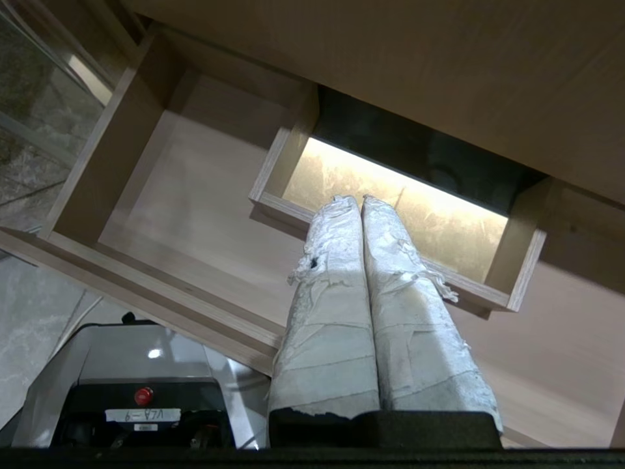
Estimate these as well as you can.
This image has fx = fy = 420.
(1) Identify the one closer to the camera: point (48, 120) or point (280, 311).
Solution: I'd say point (280, 311).
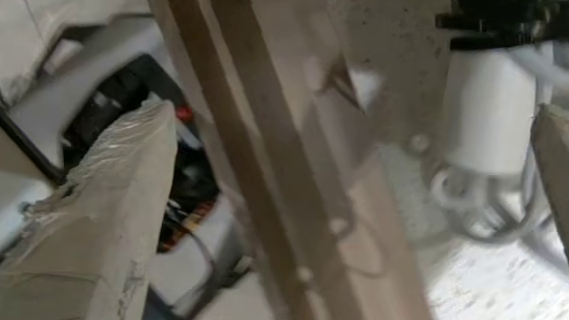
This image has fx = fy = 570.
(2) Identify the one closer to the camera: point (427, 217) or point (467, 191).
Solution: I'd say point (467, 191).
